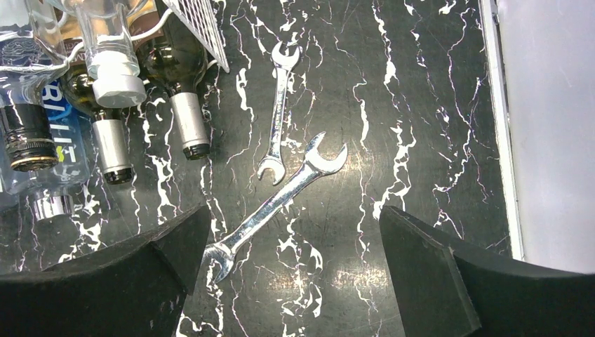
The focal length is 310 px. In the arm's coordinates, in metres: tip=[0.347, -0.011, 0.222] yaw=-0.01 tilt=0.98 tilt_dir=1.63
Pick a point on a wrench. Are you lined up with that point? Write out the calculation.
Wrench: at (271, 161)
Spot straight below the gripper: (312, 206)
Gap right in the picture: about -0.048 m
Gap up in the picture: about 0.053 m
Picture right, in the arm's axes = (cos(yaw), sin(yaw)) = (cos(-0.01), sin(-0.01)) = (1.000, -0.010)
Picture up, in the arm's axes = (-sin(yaw), cos(yaw)) = (0.010, 1.000)
Move = gap right * picture right + gap up * picture up = -0.048 * (1.000, -0.010) + 0.053 * (0.010, 1.000) = (-0.047, 0.053) m
Target = tip + move = (0.347, -0.011) + (-0.047, 0.053) = (0.300, 0.042) m
Length of the move = sqrt((-0.047)^2 + 0.053^2) = 0.071 m
Lined up (within 0.02 m)? 0.071 >= 0.02, so no
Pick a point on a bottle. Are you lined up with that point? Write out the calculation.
Bottle: at (172, 52)
Spot straight below the gripper: (312, 206)
Gap right in the picture: about -0.142 m
Gap up in the picture: about 0.160 m
Picture right, in the arm's axes = (cos(yaw), sin(yaw)) = (cos(-0.01), sin(-0.01)) = (1.000, -0.010)
Picture up, in the arm's axes = (-sin(yaw), cos(yaw)) = (0.010, 1.000)
Move = gap right * picture right + gap up * picture up = -0.142 * (1.000, -0.010) + 0.160 * (0.010, 1.000) = (-0.140, 0.161) m
Target = tip + move = (0.347, -0.011) + (-0.140, 0.161) = (0.207, 0.150) m
Length of the move = sqrt((-0.140)^2 + 0.161^2) = 0.213 m
Lined up (within 0.02 m)? 0.213 >= 0.02, so no
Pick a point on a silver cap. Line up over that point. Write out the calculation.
Silver cap: at (50, 206)
Spot straight below the gripper: (312, 206)
Gap right in the picture: about -0.278 m
Gap up in the picture: about 0.000 m
Picture right, in the arm's axes = (cos(yaw), sin(yaw)) = (cos(-0.01), sin(-0.01)) = (1.000, -0.010)
Picture up, in the arm's axes = (-sin(yaw), cos(yaw)) = (0.010, 1.000)
Move = gap right * picture right + gap up * picture up = -0.278 * (1.000, -0.010) + 0.000 * (0.010, 1.000) = (-0.278, 0.003) m
Target = tip + move = (0.347, -0.011) + (-0.278, 0.003) = (0.069, -0.008) m
Length of the move = sqrt((-0.278)^2 + 0.003^2) = 0.278 m
Lined up before the move (within 0.02 m)? 0.278 >= 0.02, so no
